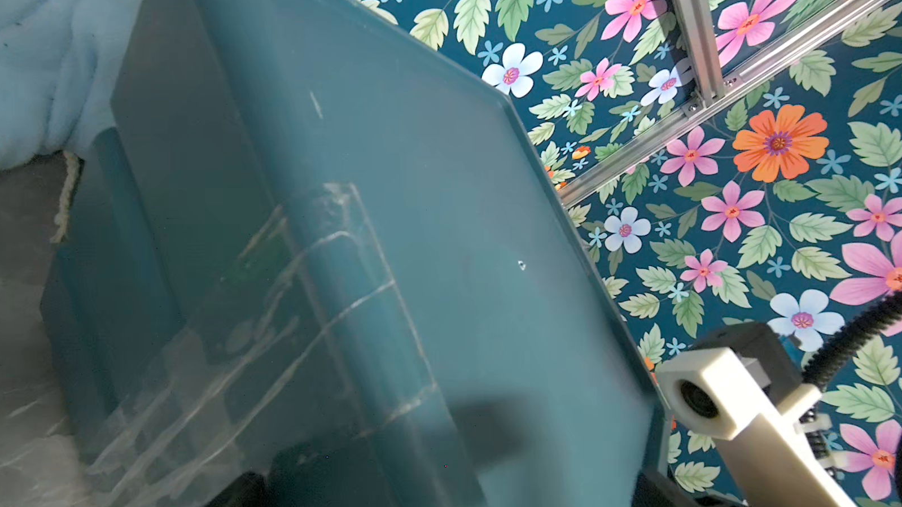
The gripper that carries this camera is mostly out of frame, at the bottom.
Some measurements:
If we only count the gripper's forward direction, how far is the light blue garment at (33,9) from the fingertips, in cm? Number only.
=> 16.3
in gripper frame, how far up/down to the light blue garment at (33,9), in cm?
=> 11.6 up
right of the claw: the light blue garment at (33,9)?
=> no
